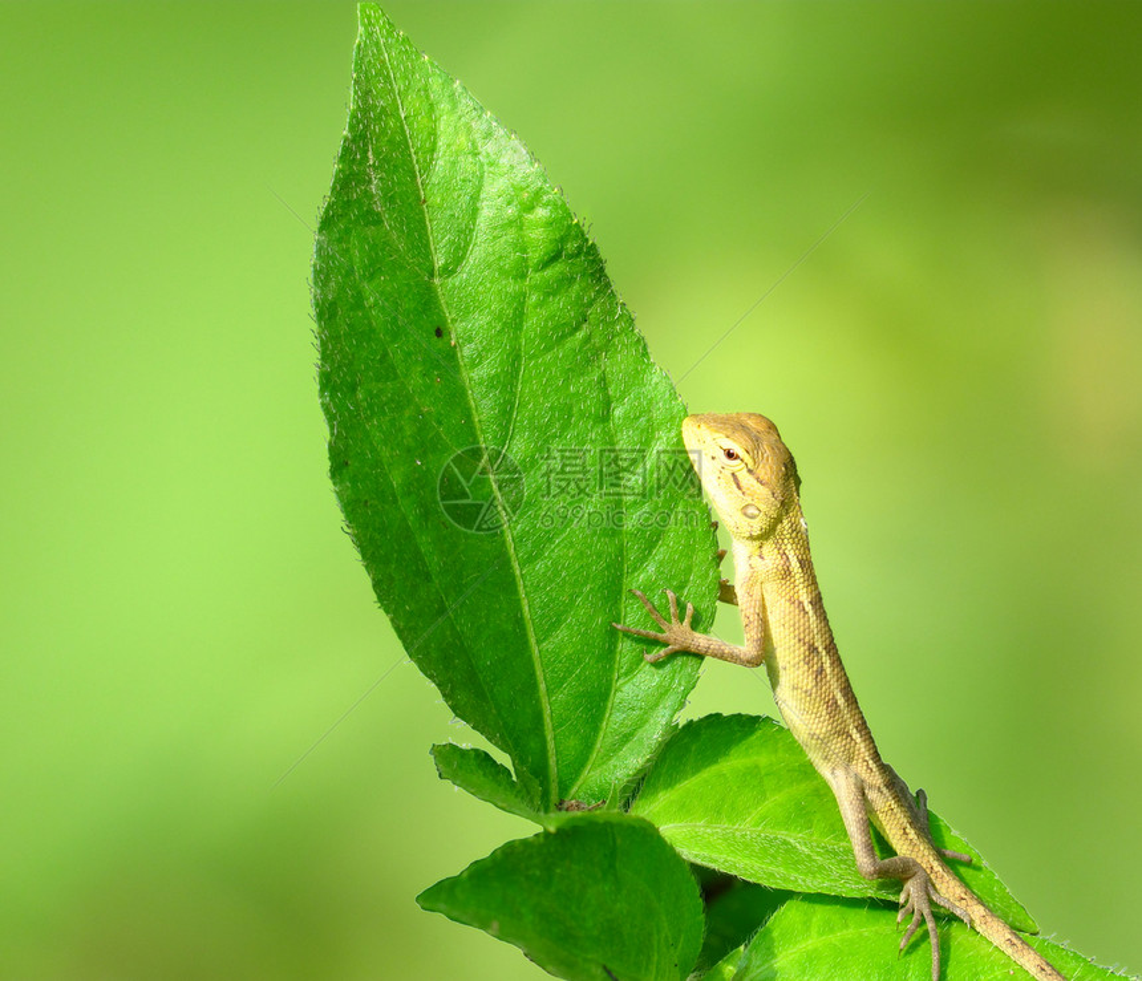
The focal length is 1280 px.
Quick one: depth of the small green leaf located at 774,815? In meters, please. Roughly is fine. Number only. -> 0.13
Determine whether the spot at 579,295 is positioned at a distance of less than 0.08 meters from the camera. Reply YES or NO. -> NO
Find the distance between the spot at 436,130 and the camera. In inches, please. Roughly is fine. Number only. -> 5
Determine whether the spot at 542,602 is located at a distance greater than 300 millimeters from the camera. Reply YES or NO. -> NO
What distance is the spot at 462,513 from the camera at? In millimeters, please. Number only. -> 119
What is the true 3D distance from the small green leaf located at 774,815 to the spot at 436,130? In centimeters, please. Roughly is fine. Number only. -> 8
